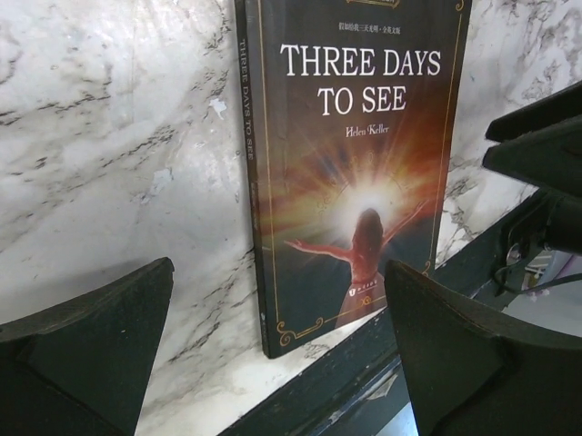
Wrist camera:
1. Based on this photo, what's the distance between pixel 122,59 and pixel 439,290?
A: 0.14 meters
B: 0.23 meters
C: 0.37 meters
A
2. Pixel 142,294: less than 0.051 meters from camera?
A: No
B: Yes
A
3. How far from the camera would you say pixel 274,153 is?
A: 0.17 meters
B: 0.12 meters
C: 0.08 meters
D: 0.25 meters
A
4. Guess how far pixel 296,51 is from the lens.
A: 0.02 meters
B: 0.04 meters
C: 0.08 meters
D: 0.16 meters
D
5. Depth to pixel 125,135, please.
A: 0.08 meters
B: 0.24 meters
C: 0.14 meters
C
